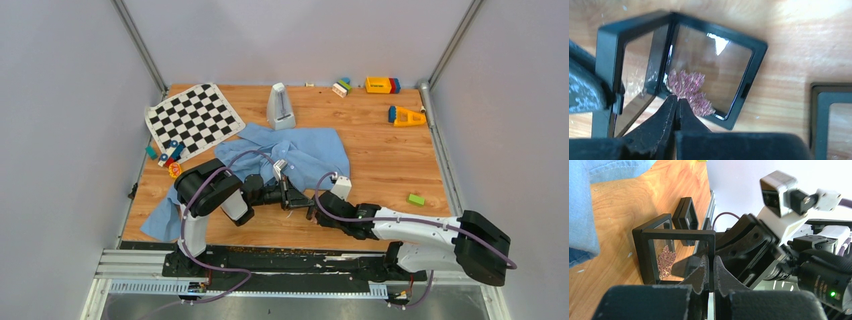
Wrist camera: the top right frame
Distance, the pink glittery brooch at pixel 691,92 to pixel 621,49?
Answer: 0.085 m
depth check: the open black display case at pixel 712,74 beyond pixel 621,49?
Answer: yes
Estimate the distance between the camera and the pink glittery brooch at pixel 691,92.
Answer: 0.167 m
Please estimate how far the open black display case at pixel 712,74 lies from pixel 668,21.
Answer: 0.051 m
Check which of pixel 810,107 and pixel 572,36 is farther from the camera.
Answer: pixel 572,36
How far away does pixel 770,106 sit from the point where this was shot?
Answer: 0.160 m
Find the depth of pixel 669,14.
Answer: 0.143 m
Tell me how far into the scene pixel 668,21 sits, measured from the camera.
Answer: 0.144 m
